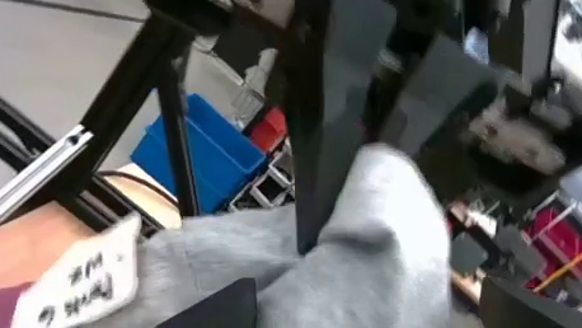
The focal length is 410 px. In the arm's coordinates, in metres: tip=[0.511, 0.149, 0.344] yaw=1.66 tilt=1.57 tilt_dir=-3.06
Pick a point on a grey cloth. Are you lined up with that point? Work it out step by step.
Grey cloth: pixel (351, 271)
Where the gripper would land, going straight down: (367, 293)
Error right in the image ~ -0.009 m
Error up in the image ~ -0.004 m
Image right, in the arm's axes = (cos(yaw), sin(yaw)) = (cos(1.66), sin(1.66)) = (-0.089, 0.996)
Image up, in the arm's axes = (-sin(yaw), cos(yaw)) = (-0.996, -0.089)
Move = error right * image right + error up * image up = -0.009 * (-0.089, 0.996) + (-0.004) * (-0.996, -0.089) = (0.005, -0.009) m
New position = tip + move = (0.511, 0.149) + (0.005, -0.009) = (0.516, 0.140) m
Distance to move = sqrt(0.005**2 + (-0.009)**2) = 0.010 m
Lined up (within 0.02 m)? 0.010 < 0.02, so yes
